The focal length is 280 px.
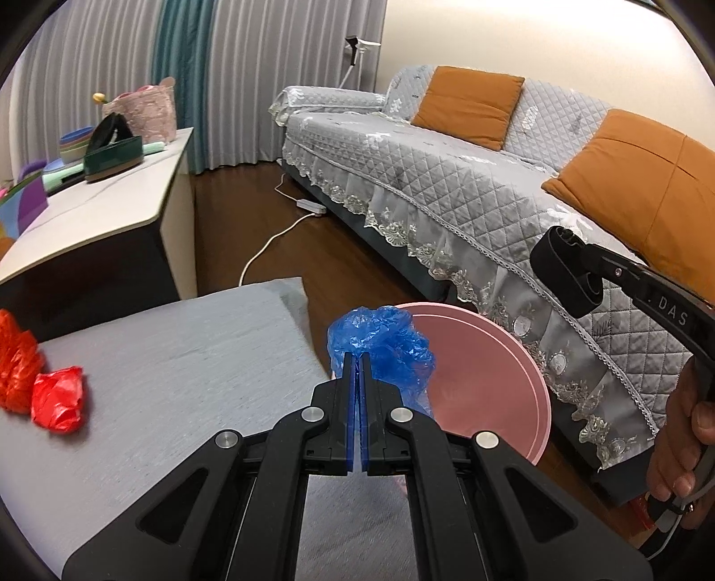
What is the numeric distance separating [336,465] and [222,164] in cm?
216.9

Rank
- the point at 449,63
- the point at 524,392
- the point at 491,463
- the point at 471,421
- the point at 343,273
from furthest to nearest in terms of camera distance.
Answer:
the point at 449,63, the point at 343,273, the point at 471,421, the point at 524,392, the point at 491,463

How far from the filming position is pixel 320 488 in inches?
5.55

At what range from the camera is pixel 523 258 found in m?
0.430

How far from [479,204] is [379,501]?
0.514 m

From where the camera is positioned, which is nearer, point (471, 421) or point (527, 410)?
point (527, 410)

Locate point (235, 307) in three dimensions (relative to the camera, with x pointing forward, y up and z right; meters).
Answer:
(0.259, -0.016, -0.124)

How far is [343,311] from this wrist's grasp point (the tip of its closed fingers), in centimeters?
59.7

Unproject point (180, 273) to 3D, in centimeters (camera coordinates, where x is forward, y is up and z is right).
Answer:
(29.6, 2.3, -22.5)

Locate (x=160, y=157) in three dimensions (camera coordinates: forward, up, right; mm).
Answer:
(408, 278, -407)

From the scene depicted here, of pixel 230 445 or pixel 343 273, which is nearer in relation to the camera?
pixel 230 445

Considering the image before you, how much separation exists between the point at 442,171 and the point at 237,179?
4.760ft

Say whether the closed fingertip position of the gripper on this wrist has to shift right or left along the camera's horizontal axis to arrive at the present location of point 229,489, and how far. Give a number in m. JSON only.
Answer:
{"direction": "left", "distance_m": 0.031}

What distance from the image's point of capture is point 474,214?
50.1 cm

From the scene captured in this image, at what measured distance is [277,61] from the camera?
1.393 m

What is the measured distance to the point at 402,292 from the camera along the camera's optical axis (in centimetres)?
81.8

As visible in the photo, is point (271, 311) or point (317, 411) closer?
point (317, 411)

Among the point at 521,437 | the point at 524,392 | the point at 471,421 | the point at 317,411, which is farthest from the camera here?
the point at 471,421

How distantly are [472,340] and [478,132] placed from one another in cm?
100.6

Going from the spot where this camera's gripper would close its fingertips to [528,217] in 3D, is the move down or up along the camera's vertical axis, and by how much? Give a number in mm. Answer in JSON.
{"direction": "up", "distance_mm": 163}

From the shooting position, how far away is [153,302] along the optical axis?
0.237 m

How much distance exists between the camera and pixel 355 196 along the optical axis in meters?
0.856

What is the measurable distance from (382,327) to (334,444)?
6.9 cm

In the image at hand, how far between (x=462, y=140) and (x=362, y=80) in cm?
131.5

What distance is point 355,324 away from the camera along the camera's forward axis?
0.435 ft

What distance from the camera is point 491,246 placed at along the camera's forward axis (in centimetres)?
48.1

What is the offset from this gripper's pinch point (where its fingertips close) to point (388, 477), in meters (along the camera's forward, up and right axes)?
(0.018, -0.086, 0.020)
